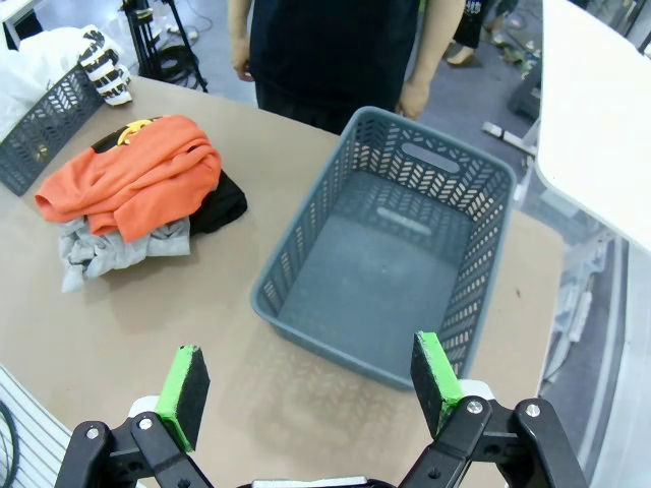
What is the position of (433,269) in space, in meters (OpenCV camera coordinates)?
(0.149, 0.021, 0.499)

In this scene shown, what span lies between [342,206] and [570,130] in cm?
57.3

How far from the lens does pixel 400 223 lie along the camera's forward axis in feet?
1.72

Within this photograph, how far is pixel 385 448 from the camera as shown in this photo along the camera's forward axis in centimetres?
40.5

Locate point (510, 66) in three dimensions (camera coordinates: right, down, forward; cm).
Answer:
(127.5, -130.6, 210.9)

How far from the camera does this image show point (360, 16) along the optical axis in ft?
1.78

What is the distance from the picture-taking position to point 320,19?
1.833ft

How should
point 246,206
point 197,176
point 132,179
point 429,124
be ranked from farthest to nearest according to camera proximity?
point 429,124
point 246,206
point 197,176
point 132,179

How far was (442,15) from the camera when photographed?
1.920ft

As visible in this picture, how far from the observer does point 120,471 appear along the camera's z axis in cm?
8.3

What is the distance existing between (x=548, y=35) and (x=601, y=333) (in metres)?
1.32

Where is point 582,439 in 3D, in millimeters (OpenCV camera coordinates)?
(1110, 801, 1179)

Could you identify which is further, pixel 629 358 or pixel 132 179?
pixel 629 358

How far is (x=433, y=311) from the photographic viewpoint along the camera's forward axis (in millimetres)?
474

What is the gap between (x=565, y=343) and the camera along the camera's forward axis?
133.6 centimetres

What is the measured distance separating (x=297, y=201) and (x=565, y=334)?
55.45 inches

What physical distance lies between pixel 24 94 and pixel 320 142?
0.56m

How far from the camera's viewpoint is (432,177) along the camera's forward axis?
0.51 meters

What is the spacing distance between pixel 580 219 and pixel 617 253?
30.0cm

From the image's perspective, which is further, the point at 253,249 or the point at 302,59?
the point at 302,59

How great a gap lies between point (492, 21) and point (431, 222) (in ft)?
8.68

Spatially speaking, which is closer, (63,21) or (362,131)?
(362,131)

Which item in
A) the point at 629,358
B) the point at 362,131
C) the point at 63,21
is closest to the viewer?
the point at 362,131
